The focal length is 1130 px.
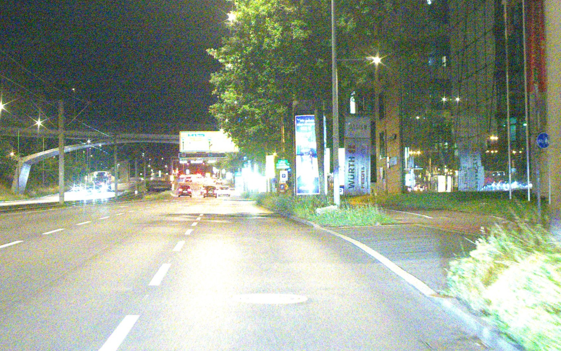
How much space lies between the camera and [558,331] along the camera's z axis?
7758mm

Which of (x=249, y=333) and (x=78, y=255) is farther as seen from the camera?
(x=78, y=255)

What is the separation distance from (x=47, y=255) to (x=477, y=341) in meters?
10.3

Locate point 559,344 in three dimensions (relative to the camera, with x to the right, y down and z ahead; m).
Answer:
(1.88, 1.13, 7.61)

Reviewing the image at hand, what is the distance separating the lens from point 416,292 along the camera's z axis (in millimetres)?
13453

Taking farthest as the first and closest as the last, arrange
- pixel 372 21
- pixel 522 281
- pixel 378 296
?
1. pixel 372 21
2. pixel 378 296
3. pixel 522 281

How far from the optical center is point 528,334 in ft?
27.1

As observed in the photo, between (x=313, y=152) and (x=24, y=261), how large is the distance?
32404 mm

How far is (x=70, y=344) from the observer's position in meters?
9.40

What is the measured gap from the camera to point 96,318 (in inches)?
431

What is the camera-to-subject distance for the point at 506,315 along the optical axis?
9.26m

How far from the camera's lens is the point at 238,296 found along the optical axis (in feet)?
42.2

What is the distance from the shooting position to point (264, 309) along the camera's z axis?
38.9ft

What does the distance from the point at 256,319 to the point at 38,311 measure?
2.23m

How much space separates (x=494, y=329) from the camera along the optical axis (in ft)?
31.7

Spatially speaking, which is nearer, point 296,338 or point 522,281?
point 522,281

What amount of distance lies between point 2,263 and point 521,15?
92.4 ft

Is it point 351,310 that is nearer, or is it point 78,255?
point 351,310

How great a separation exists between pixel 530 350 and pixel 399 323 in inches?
92.7

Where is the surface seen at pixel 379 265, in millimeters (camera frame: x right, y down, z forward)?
(1466, 1324, 16745)

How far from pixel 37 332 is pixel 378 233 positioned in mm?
15188

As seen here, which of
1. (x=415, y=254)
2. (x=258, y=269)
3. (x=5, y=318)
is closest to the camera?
(x=5, y=318)

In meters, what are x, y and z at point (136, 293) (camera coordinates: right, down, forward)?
(-1.67, 1.36, 13.13)
